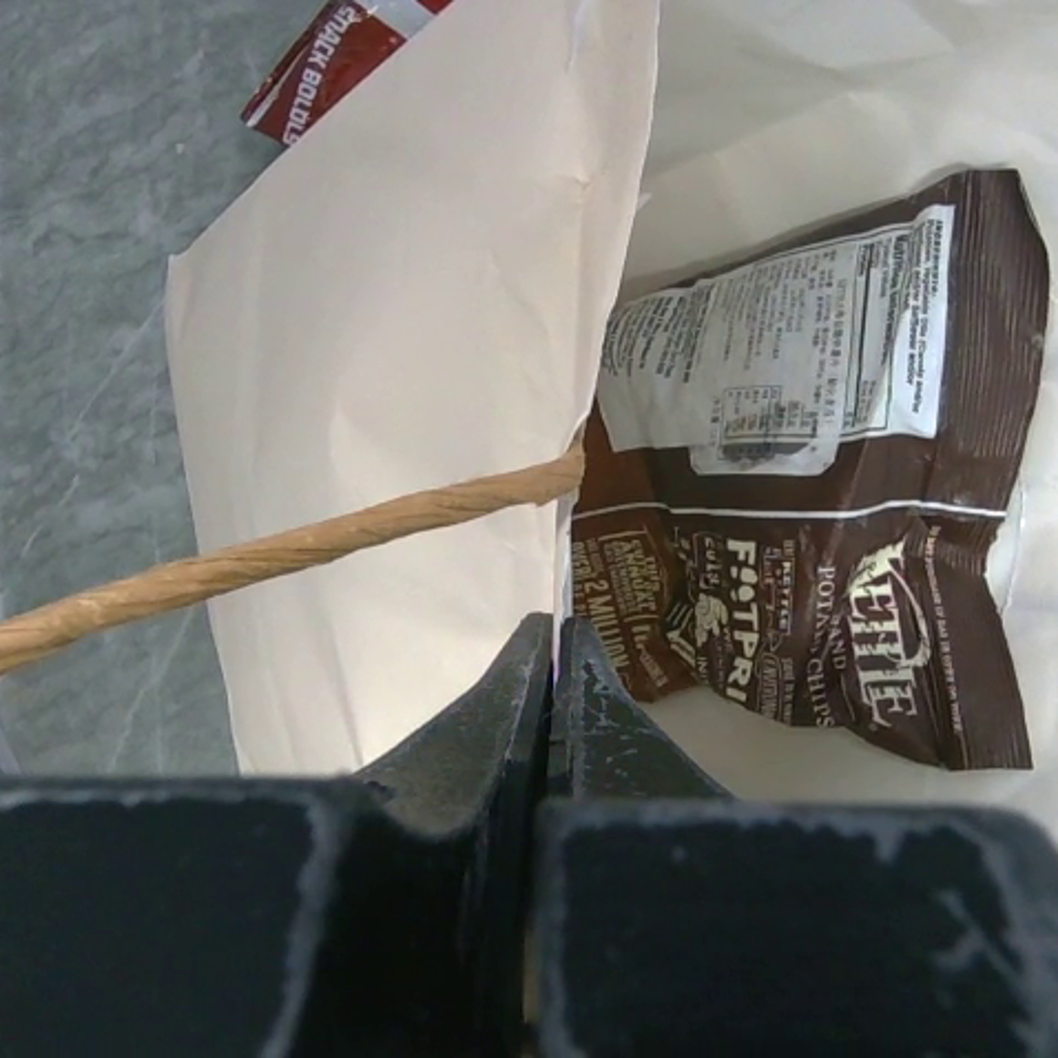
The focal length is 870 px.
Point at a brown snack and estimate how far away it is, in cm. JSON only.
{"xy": [769, 576], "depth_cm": 25.3}
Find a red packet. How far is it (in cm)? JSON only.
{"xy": [350, 38], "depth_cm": 37.1}
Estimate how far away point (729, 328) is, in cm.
27.3
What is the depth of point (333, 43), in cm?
37.2
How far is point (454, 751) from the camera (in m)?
0.088
